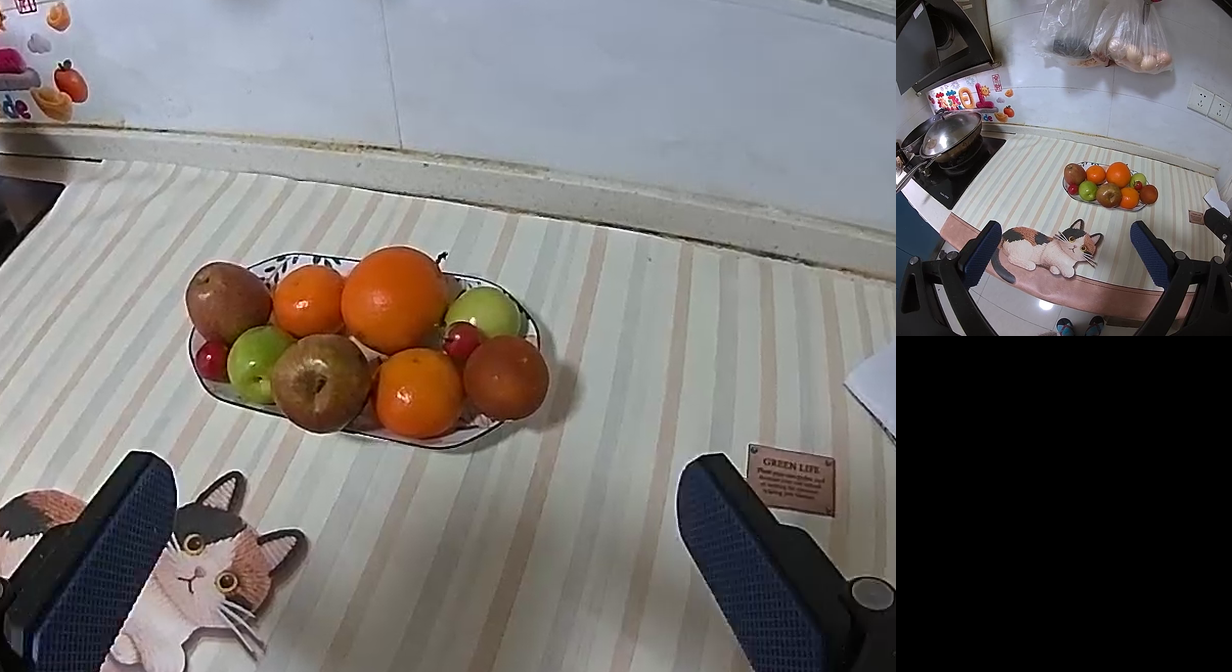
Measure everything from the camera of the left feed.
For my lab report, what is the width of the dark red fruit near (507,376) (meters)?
0.055 meters
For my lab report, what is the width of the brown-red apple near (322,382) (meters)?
0.064 meters
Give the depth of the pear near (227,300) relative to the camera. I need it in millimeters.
457 millimeters
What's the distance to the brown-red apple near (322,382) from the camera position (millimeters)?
386 millimeters
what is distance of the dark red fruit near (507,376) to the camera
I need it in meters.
0.387 meters
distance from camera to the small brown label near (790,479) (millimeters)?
382 millimeters
